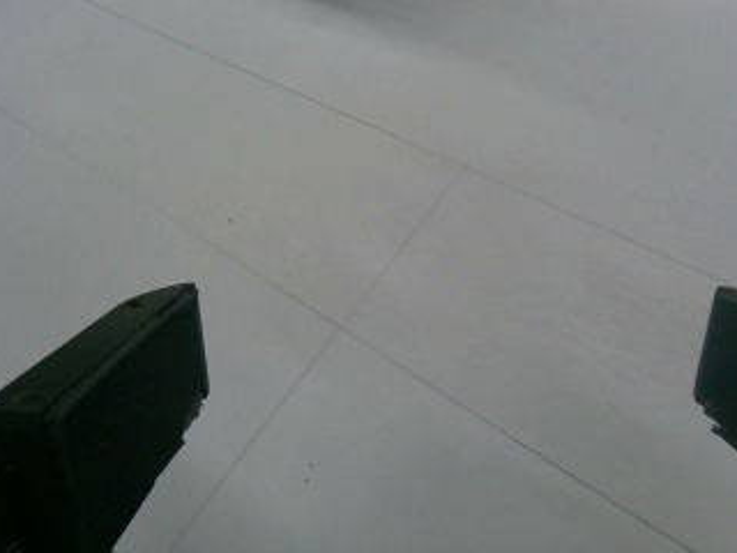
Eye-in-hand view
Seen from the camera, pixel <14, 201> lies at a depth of 26 centimeters.
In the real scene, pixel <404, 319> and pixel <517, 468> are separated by 7 centimeters, point to point.
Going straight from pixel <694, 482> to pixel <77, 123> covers 33 centimeters.
